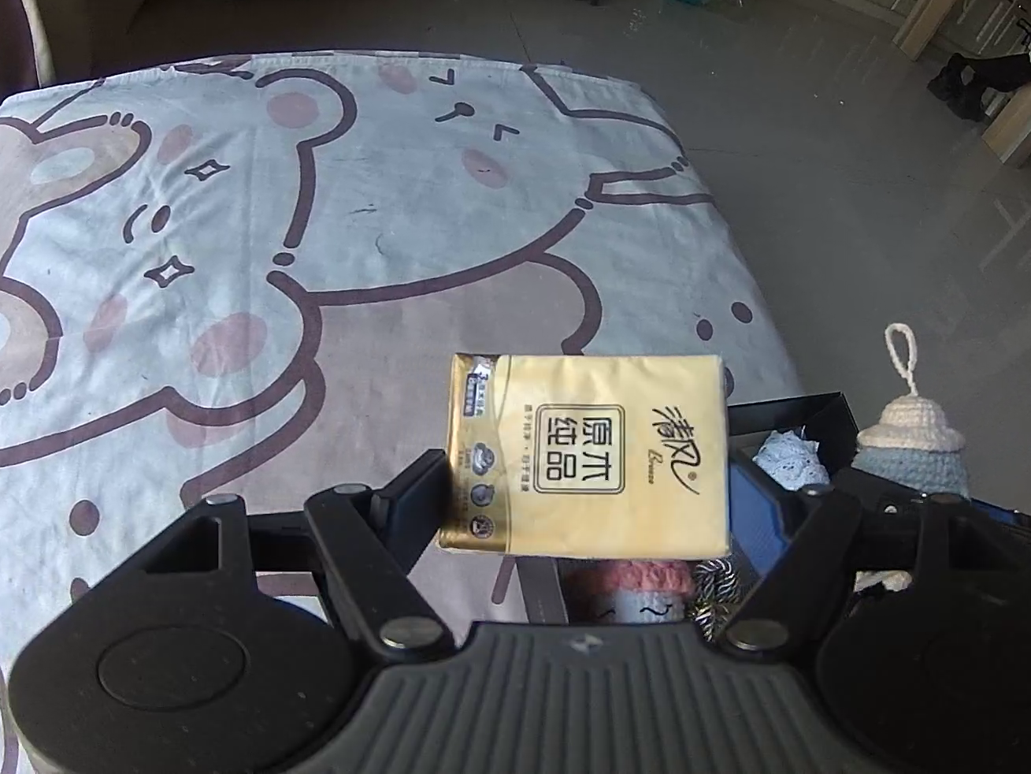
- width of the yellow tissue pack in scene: 67 millimetres
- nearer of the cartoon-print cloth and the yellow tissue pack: the yellow tissue pack
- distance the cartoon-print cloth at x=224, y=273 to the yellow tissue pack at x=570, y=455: 307 millimetres
